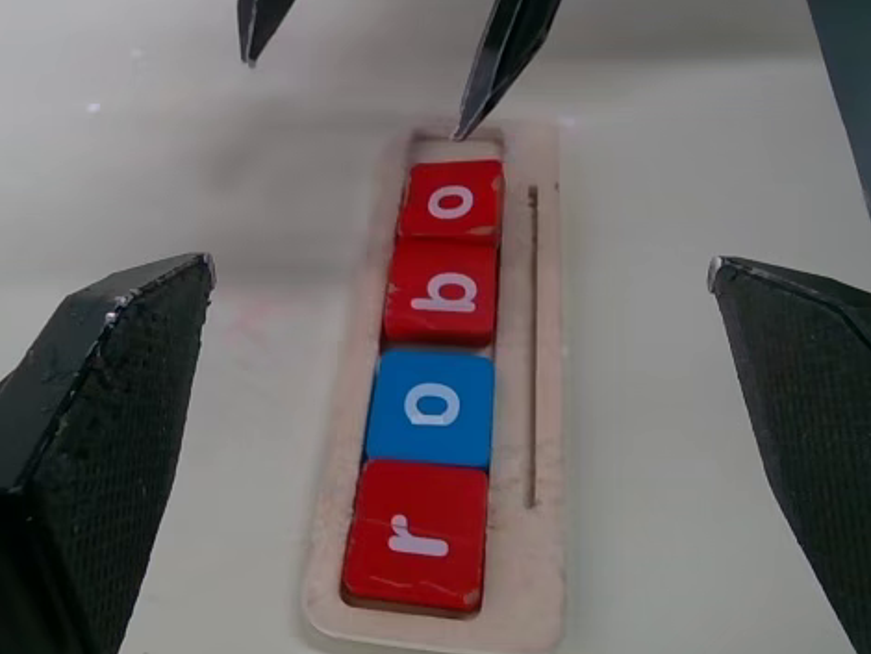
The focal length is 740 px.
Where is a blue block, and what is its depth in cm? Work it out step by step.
Location: (430, 397)
Edge pixels: (373, 402), (491, 412)
Apparent span = sqrt((491 - 373)^2 + (412 - 402)^2) = 118 px
Real span: about 3.0 cm
Depth = focal length * real span / apparent span = 740 * 3.0 / 118 = 18.8 cm
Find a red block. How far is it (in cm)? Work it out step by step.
Location: (419, 527)
Edge pixels: (410, 605), (425, 465)
Apparent span = sqrt((425 - 410)^2 + (605 - 465)^2) = 141 px
Real span: about 3.1 cm
Depth = focal length * real span / apparent span = 740 * 3.1 / 141 = 16.3 cm
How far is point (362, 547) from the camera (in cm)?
16.8
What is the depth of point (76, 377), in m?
0.07
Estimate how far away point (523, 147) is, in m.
0.25
